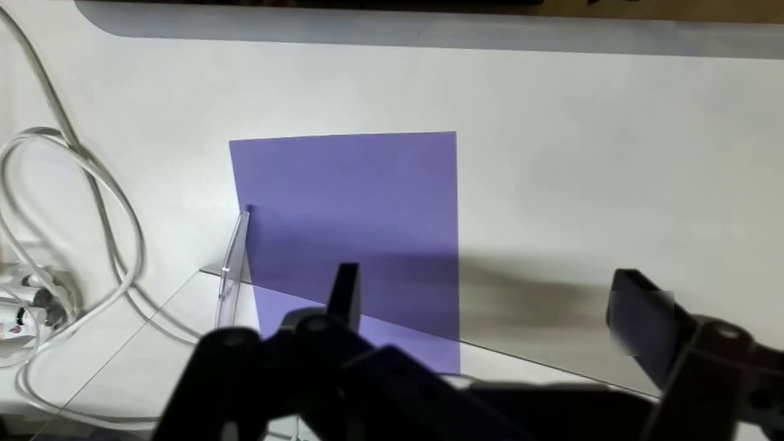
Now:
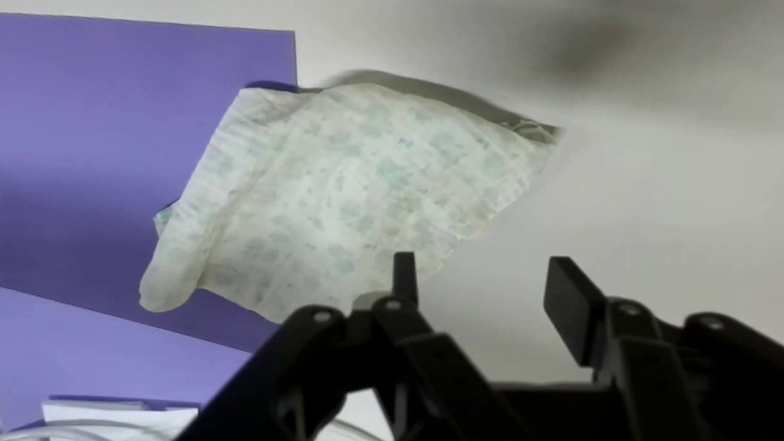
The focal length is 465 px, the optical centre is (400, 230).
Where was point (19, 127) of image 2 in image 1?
[302, 197]
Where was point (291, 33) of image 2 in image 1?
[454, 133]
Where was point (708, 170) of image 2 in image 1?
[728, 193]
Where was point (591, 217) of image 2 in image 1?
[648, 229]
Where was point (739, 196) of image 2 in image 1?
[754, 209]
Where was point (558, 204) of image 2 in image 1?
[625, 222]
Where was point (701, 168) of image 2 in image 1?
[723, 191]
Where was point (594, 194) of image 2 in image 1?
[649, 214]
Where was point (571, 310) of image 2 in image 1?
on the gripper
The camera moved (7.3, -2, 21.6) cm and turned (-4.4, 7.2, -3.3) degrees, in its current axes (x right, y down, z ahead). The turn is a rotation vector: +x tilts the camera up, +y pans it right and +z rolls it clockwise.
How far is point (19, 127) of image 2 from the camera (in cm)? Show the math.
Same point in image 1: (302, 197)
Lens distortion: small
With the camera's turn undone = (302, 197) rotated by (4.4, -7.2, 3.3) degrees = (241, 151)
Parallax in x = 241 - 19 = 222 px
Pixels from centre = 241 - 400 = -159 px
Depth = (focal length * move right - pixels from centre * move ahead) / parallax = (465 * 7.3 - (-159) * 21.6) / 222 = (3394.5 - (-3434.4)) / 222 = 6828.9 / 222 = 30.8 cm
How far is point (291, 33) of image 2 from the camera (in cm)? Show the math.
Same point in image 1: (454, 133)
Lens distortion: small
With the camera's turn undone = (454, 133) rotated by (4.4, -7.2, 3.3) degrees = (402, 98)
Parallax in x = 402 - 291 = 111 px
Pixels from centre = 402 - 400 = 2 px
Depth = (focal length * move right - pixels from centre * move ahead) / parallax = (465 * 7.3 - 2 * 21.6) / 111 = (3394.5 - 43.2) / 111 = 3351.3 / 111 = 30.2 cm
